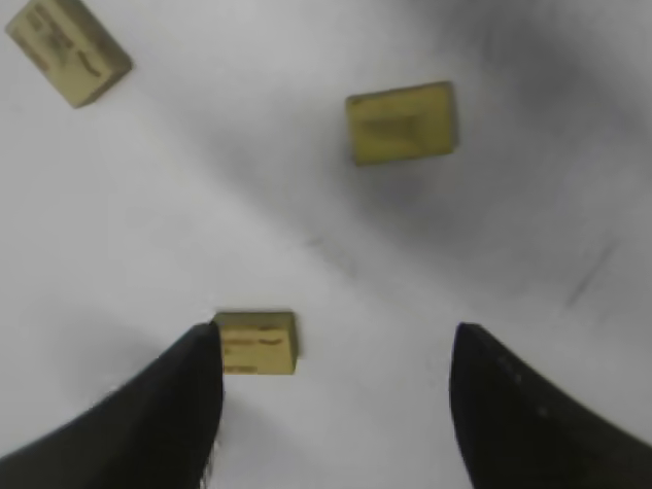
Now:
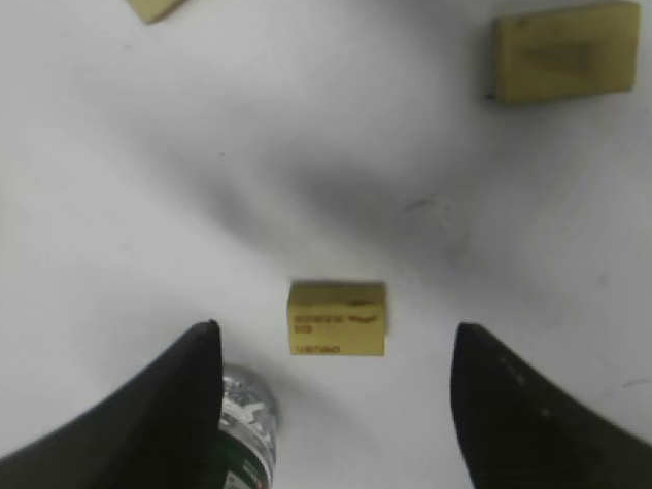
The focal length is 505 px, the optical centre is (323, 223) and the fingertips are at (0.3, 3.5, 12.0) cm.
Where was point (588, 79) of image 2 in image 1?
[418, 145]
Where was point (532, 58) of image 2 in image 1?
[371, 129]
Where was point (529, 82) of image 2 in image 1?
[370, 148]
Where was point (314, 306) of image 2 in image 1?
[231, 331]
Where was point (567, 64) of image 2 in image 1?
[396, 133]
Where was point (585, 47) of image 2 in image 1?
[410, 120]
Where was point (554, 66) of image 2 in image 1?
[387, 135]
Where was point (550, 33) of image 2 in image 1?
[381, 110]
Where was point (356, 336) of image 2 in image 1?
[269, 357]
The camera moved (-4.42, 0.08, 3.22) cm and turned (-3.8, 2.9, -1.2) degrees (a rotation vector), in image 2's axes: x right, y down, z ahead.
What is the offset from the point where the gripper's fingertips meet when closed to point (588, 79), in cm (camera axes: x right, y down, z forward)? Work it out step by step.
Match in image 1: (418, 145)
Lens distortion: small
Without the rotation = (418, 145) rotated by (3.8, -2.9, 1.2) degrees = (395, 113)
Disparity in x = 395 - 588 = -193 px
Pixels from centre = 395 - 323 = 72 px
Depth = (focal length · move right - pixels from centre · move ahead) / disparity = (505 · (-4.42) - 72 · 3.22) / (-193) = (-2232.1 - 231.84) / (-193) = -2463.94 / (-193) = 12.8 cm
Right of the camera = (x - centre x) · depth / focal length = (588 - 323) · 12.8 / 505 = 6.7 cm
Down from the camera = (y - centre y) · depth / focal length = (79 - 223) · 12.8 / 505 = -3.6 cm
From the fingertips = (right, down, depth) - fingertips = (6.7, -3.6, 12.8) - (0.3, 3.5, 12.0) = (6.4, -7.1, 0.8) cm
Between the fingers? no
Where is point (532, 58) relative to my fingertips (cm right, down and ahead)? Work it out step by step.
Match in image 1: (371, 129)
Lens distortion: small
Without the rotation = (371, 129) rotated by (3.8, -2.9, 1.2) degrees = (348, 95)
Disparity in x = 348 - 532 = -184 px
Pixels from centre = 348 - 323 = 25 px
Depth = (focal length · move right - pixels from centre · move ahead) / disparity = (505 · (-4.42) - 25 · 3.22) / (-184) = (-2232.1 - 80.5) / (-184) = -2312.6 / (-184) = 12.6 cm
Right of the camera = (x - centre x) · depth / focal length = (532 - 323) · 12.6 / 505 = 5.2 cm
Down from the camera = (y - centre y) · depth / focal length = (58 - 223) · 12.6 / 505 = -4.1 cm
From the fingertips = (right, down, depth) - fingertips = (5.2, -4.1, 12.6) - (0.3, 3.5, 12.0) = (4.9, -7.6, 0.6) cm
Between the fingers? no
